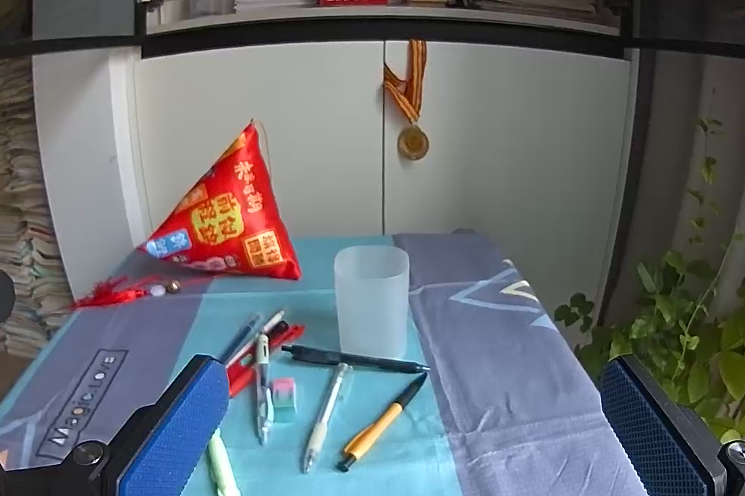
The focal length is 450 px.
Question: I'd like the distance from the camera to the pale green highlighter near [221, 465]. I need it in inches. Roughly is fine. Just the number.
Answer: 11

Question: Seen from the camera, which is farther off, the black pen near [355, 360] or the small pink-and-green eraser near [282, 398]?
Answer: black pen

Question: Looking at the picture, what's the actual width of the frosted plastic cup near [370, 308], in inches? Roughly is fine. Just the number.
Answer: 3

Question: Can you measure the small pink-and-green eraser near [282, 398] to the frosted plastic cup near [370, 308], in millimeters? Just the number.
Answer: 112

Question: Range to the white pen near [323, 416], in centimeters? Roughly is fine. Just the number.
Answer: 34

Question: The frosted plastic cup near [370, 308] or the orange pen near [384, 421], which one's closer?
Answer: orange pen

